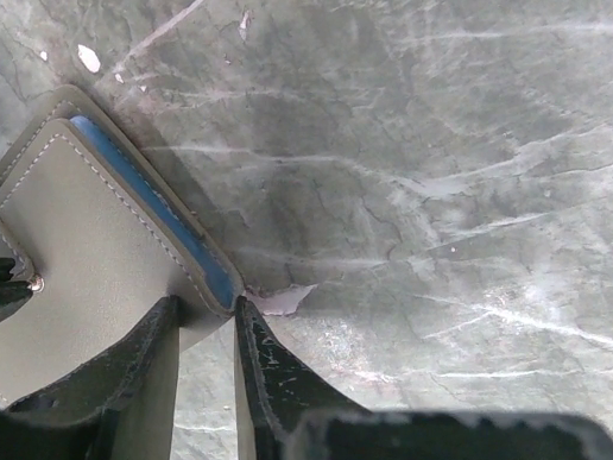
Guess how far the spot at pixel (359, 240) is from the lens.
(a) 13.9 cm (b) 6.5 cm
Answer:
a
Guess how far the spot at pixel (290, 107) is from the lens.
(a) 51.8 cm (b) 25.9 cm (c) 103.5 cm (d) 13.0 cm
Answer:
d
Guess how far the spot at pixel (582, 321) is from the lens.
(a) 13.3 cm (b) 7.3 cm
Answer:
a
Guess how far the spot at pixel (207, 186) is from the lens.
(a) 29.8 cm (b) 20.6 cm (c) 43.0 cm (d) 14.3 cm
Answer:
d
Guess how far the spot at pixel (137, 119) is from the lens.
(a) 4.2 cm (b) 6.3 cm (c) 14.1 cm (d) 9.4 cm
Answer:
c
Guess how far the spot at pixel (164, 62) is from the lens.
(a) 13.3 cm (b) 8.5 cm (c) 32.3 cm (d) 20.7 cm
Answer:
a
Between the spot at pixel (166, 71) and the spot at pixel (290, 107), what's the distance?
(a) 28.9 cm (b) 3.5 cm (c) 14.3 cm (d) 7.0 cm
Answer:
b
If I'm looking through this camera, how far away is the spot at pixel (166, 71)?
(a) 8.4 cm (b) 13.3 cm
Answer:
b
